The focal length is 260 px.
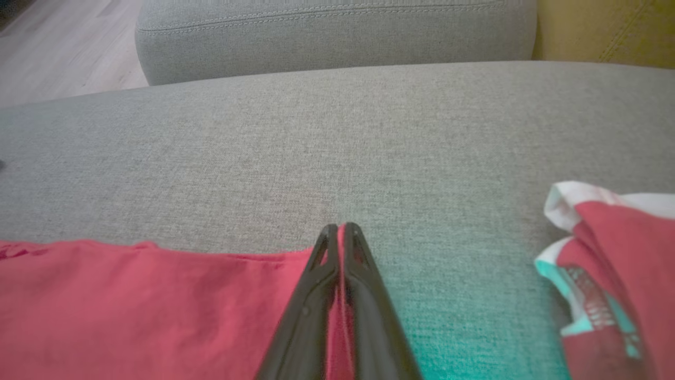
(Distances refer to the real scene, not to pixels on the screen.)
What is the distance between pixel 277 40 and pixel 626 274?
36.6 cm

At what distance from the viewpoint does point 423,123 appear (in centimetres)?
14.6

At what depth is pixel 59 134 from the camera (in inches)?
7.34

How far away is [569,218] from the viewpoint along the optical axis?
88 mm

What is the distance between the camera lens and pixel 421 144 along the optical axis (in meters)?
0.138

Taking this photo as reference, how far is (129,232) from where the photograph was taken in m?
0.127

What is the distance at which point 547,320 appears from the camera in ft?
0.298

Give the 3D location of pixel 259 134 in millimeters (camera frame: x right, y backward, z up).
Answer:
(-47, -155, 45)

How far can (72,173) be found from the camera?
0.157 m

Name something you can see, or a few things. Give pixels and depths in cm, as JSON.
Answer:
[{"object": "mustard-yellow cushion", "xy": [606, 26], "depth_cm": 23.6}, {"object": "grey back cushion", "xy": [338, 37], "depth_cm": 30.1}]

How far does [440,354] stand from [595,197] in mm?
75

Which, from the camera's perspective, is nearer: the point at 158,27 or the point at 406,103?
the point at 406,103

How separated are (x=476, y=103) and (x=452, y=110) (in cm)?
1.7

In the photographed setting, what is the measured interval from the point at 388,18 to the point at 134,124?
10.72 inches

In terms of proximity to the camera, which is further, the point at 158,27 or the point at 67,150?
the point at 158,27

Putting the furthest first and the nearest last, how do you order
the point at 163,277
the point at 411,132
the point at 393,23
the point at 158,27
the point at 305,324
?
the point at 158,27 → the point at 393,23 → the point at 411,132 → the point at 163,277 → the point at 305,324

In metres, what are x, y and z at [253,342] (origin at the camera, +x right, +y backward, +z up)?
(-0.029, -0.090, -0.046)

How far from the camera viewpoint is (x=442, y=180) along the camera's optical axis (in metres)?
0.124
